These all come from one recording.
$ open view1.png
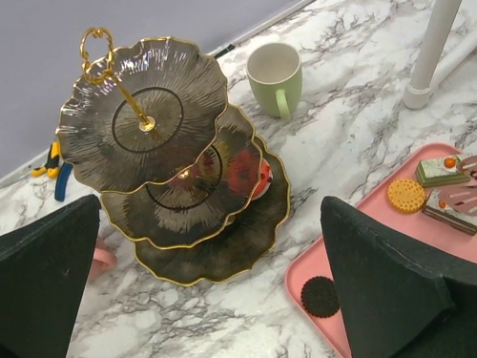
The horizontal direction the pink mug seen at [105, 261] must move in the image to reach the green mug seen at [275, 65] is right.
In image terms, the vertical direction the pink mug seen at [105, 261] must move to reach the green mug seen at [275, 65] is up.
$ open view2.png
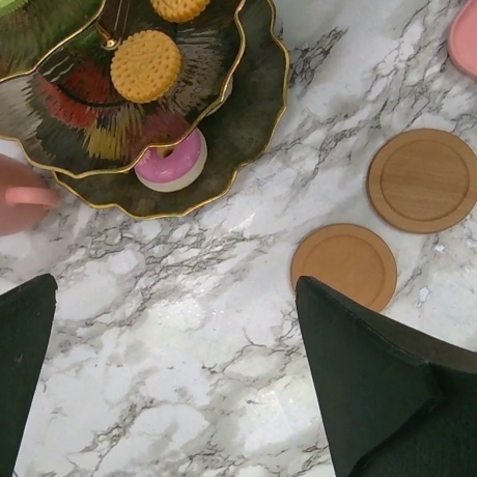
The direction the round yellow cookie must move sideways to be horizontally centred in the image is right.
